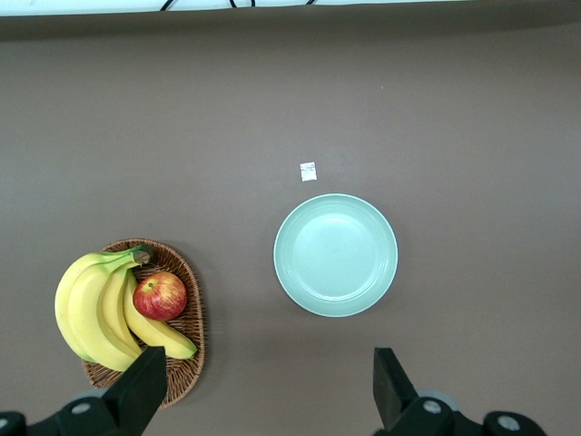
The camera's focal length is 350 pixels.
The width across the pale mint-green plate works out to 19.7 cm.
